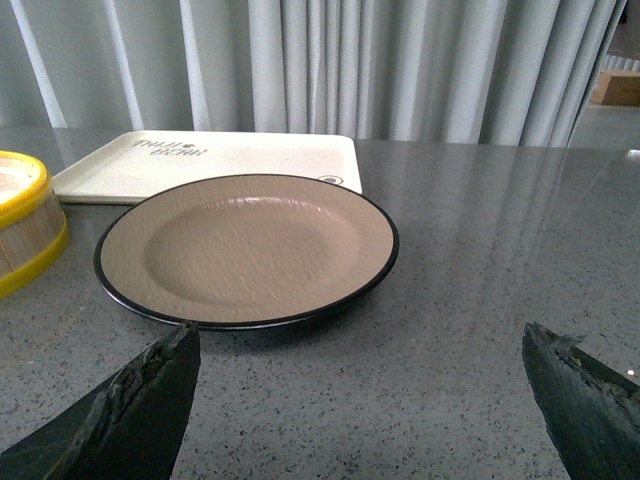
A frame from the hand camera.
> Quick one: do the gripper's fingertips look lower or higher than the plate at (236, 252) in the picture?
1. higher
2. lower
2
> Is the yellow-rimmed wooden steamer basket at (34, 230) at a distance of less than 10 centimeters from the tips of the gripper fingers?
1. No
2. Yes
1
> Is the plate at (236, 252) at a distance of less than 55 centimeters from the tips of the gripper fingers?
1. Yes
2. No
1
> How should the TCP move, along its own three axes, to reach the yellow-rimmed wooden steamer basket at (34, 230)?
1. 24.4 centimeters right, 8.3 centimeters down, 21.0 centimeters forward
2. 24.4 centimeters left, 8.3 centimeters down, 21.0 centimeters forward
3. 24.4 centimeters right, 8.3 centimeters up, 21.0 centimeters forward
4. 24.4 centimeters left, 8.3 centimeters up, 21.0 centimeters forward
2
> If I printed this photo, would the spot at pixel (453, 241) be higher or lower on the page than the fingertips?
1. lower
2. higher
2
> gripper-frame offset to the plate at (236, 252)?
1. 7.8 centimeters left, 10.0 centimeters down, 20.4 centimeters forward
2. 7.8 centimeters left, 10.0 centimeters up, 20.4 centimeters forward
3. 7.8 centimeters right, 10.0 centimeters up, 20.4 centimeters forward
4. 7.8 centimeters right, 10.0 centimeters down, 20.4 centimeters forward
1
